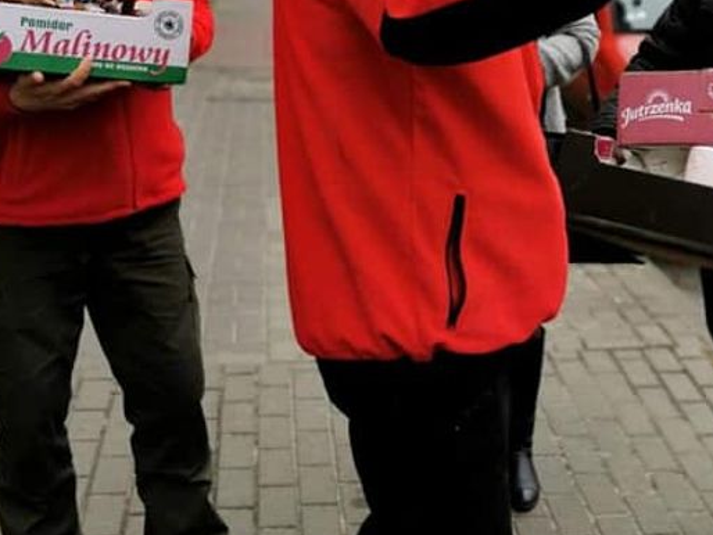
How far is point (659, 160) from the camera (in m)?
2.895
